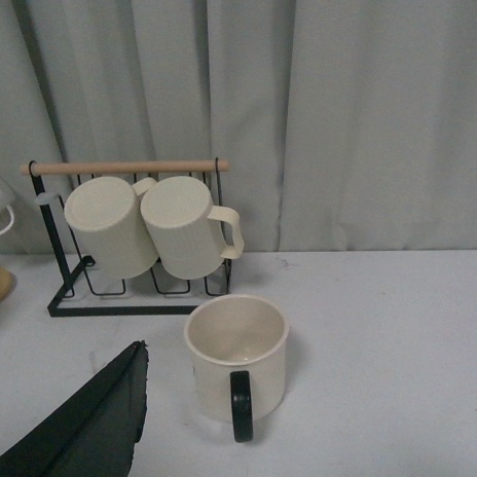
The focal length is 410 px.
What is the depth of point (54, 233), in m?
0.513
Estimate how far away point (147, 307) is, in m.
0.510
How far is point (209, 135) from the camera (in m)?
0.509
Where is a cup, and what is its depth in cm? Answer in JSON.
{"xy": [235, 334], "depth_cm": 43.0}
